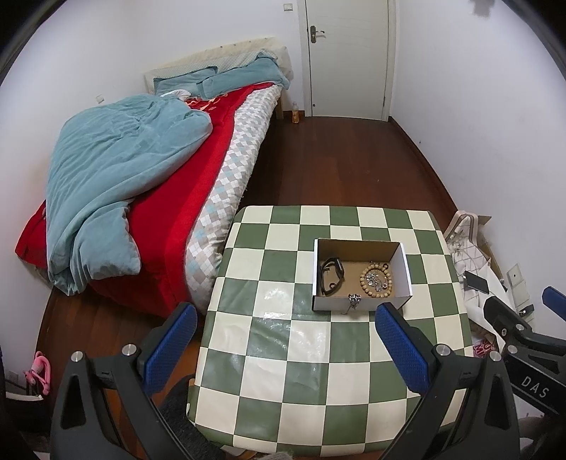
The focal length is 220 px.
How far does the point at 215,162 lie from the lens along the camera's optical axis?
69.8 cm

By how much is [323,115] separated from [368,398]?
244.5 cm

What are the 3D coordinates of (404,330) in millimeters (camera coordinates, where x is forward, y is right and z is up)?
(81, 54, -41)

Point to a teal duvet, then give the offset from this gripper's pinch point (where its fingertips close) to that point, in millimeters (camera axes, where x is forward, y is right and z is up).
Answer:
[117,170], offset (374, -524, 253)

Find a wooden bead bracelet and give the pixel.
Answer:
[376,281]

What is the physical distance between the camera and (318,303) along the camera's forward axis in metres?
0.374

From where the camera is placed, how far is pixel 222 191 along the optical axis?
63.9cm

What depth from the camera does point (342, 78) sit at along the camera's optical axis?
169.1cm

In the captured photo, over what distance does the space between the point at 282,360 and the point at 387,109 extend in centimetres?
253.4

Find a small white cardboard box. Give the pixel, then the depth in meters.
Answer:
(361,304), 0.364 meters

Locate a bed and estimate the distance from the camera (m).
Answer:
[170, 170], 0.632 m

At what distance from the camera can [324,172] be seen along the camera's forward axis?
4.631 ft

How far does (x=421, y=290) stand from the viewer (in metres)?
0.402

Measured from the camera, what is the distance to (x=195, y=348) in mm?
777

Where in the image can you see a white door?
(348,57)

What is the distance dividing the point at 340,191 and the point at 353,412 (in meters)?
1.187

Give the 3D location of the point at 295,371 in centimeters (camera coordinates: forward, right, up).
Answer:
(33.3, 1.9, -23.2)

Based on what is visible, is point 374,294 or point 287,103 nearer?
point 374,294

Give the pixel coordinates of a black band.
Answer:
(331, 274)

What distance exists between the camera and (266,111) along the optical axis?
1.150 meters

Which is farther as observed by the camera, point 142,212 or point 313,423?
point 142,212

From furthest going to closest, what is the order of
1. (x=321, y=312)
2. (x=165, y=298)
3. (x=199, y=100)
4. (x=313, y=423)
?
(x=199, y=100) > (x=165, y=298) > (x=321, y=312) > (x=313, y=423)

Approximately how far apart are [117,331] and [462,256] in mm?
1659
